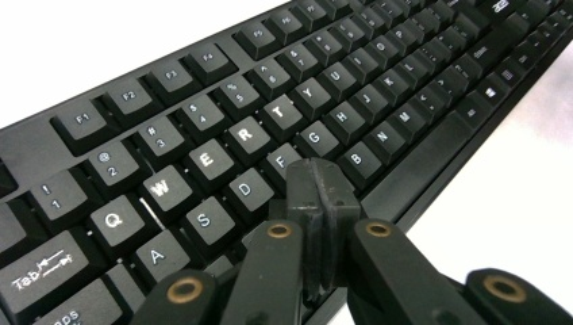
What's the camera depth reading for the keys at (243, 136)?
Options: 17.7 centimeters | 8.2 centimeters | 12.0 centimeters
12.0 centimeters

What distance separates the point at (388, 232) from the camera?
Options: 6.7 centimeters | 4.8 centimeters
6.7 centimeters

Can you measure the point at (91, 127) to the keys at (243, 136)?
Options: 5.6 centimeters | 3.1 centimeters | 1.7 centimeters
5.6 centimeters

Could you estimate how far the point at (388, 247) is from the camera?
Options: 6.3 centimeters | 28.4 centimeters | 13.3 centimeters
6.3 centimeters

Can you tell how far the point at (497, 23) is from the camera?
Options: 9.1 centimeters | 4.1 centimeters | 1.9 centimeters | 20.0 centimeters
20.0 centimeters

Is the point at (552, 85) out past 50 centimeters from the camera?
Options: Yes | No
No

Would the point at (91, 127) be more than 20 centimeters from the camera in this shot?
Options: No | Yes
No

